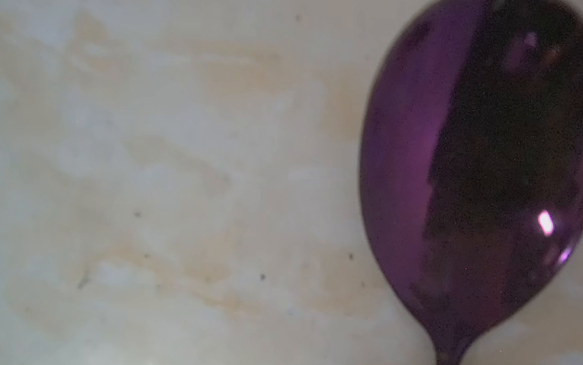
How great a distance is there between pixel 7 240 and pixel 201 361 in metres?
0.04

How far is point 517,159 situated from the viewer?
0.222 feet

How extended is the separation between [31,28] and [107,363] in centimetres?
6.0

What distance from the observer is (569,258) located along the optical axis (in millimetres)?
74

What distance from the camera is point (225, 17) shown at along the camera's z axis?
0.09 m

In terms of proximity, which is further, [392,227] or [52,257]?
[52,257]

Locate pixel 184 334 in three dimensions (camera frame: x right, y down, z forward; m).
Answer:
(-0.020, 0.028, 0.096)

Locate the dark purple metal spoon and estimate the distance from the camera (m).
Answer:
[486,158], 0.069 m

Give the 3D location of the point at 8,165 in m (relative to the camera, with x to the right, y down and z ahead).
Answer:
(-0.051, -0.002, 0.103)

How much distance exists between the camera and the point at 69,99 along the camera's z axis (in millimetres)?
99

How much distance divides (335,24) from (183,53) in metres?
0.03

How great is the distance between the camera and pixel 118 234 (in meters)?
0.10

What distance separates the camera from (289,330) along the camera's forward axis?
0.296 ft

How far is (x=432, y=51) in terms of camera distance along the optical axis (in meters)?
0.07

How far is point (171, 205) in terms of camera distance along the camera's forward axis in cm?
9.5

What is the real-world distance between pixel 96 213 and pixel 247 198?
2.9cm
